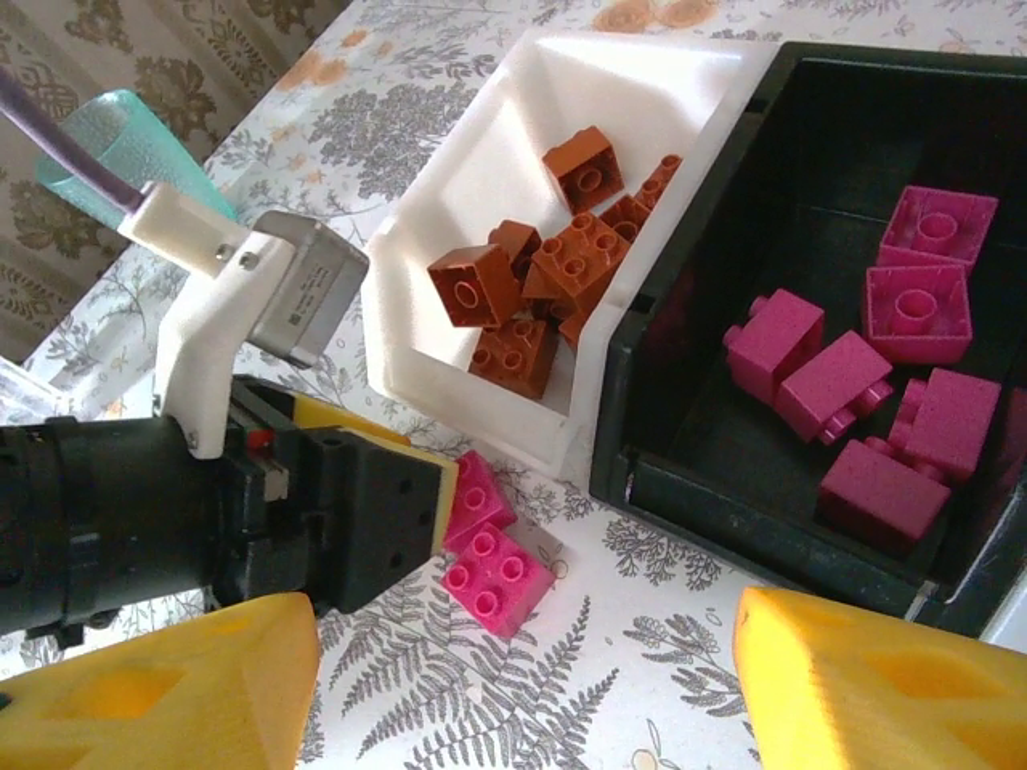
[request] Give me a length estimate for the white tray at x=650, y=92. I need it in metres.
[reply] Best guess, 0.182 m.
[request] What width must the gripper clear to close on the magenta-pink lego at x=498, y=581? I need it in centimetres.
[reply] The magenta-pink lego at x=498, y=581: about 3.5 cm.
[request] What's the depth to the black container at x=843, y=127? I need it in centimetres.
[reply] Maybe 23.9 cm.
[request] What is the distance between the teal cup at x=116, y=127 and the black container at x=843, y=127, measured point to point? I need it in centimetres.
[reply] Around 41.6 cm.
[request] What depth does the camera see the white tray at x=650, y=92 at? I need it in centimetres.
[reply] Its depth is about 27.6 cm.
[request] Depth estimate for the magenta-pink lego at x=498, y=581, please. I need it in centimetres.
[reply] Looks like 24.1 cm.
